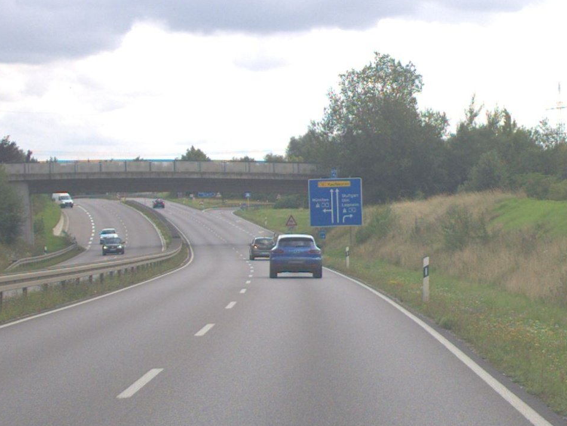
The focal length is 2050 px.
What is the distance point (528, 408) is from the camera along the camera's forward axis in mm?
17760

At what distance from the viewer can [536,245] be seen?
212 feet

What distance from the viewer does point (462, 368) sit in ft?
76.5

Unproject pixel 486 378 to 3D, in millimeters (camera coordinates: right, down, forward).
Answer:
(2138, 1734, 21570)

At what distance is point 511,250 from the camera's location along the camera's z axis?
236ft

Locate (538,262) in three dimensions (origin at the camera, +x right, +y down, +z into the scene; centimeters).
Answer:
(760, 148, 6089)

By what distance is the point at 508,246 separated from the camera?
239 ft

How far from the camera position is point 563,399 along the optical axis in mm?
18801

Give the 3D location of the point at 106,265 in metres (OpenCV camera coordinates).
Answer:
(-4.97, 1.46, 57.59)

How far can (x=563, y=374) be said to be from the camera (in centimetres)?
2117

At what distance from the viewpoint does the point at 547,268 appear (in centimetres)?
5680

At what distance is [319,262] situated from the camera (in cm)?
7364
